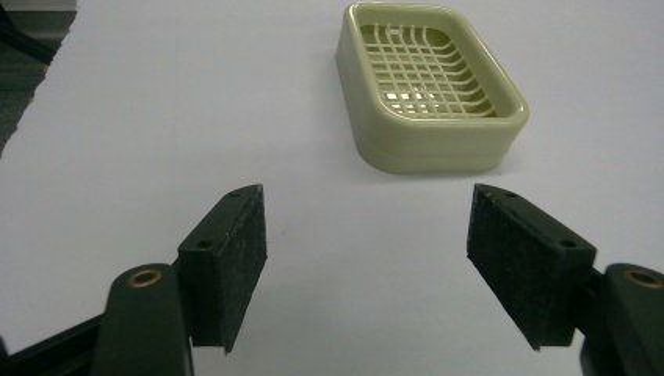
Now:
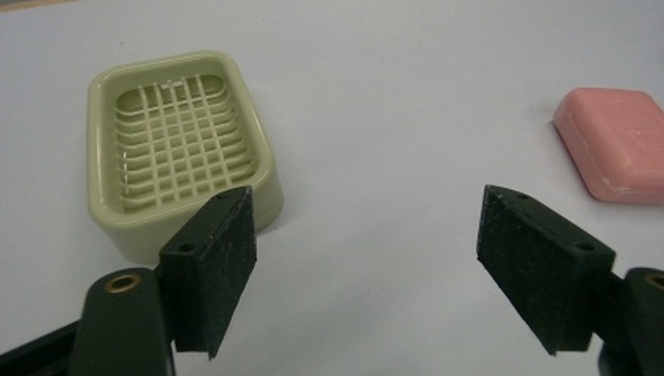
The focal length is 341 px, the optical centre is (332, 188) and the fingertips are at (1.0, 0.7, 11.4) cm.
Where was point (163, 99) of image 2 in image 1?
[393, 40]
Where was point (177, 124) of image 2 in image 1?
[411, 63]
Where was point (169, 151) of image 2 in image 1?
[409, 82]
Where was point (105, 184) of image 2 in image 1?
[378, 89]
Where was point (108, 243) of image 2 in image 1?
[352, 144]
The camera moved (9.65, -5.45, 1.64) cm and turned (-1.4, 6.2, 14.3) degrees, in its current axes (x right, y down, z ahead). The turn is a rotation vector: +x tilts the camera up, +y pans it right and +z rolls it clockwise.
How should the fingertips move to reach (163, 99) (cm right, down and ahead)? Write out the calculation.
Same point in image 1: (393, 40)
Lens distortion: small
With the camera's turn undone = (393, 40) rotated by (1.4, -6.2, -14.3) degrees = (317, 25)
Parallax in x = 317 - 163 = 154 px
Pixels from centre = 317 - 332 = -15 px
Depth = (focal length × move right - pixels from centre × move ahead) / parallax = (341 × 9.65 - (-15) × 1.64) / 154 = (3290.65 - (-24.6)) / 154 = 3315.25 / 154 = 21.5 cm
Right of the camera = (x - centre x) × depth / focal length = (163 - 332) × 21.5 / 341 = -10.7 cm
Down from the camera = (y - centre y) × depth / focal length = (99 - 188) × 21.5 / 341 = -5.6 cm
From the fingertips = (right, down, depth) - fingertips = (-10.7, -5.6, 21.5) - (1.0, 0.7, 11.4) = (-11.7, -6.3, 10.1) cm
Would the fingertips close on that exact spot? no
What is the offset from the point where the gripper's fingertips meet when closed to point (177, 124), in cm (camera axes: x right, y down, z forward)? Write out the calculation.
Same point in image 1: (411, 63)
Lens distortion: small
With the camera's turn undone = (411, 63) rotated by (1.4, -6.2, -14.3) degrees = (340, 44)
Parallax in x = 340 - 177 = 163 px
Pixels from centre = 340 - 332 = 8 px
Depth = (focal length × move right - pixels from centre × move ahead) / parallax = (341 × 9.65 - 8 × 1.64) / 163 = (3290.65 - 13.12) / 163 = 3277.53 / 163 = 20.1 cm
Right of the camera = (x - centre x) × depth / focal length = (177 - 332) × 20.1 / 341 = -9.1 cm
Down from the camera = (y - centre y) × depth / focal length = (124 - 188) × 20.1 / 341 = -3.8 cm
From the fingertips = (right, down, depth) - fingertips = (-9.1, -3.8, 20.1) - (1.0, 0.7, 11.4) = (-10.1, -4.5, 8.7) cm
Would the fingertips close on that exact spot? no
